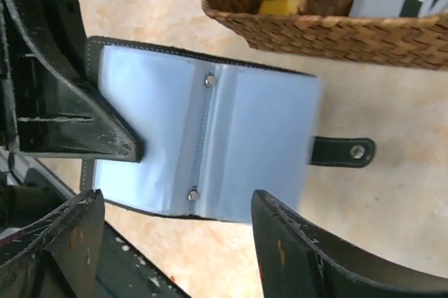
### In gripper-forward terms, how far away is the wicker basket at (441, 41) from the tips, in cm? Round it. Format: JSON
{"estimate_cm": 10}

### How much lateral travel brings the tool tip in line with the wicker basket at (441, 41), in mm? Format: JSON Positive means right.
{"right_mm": 151}

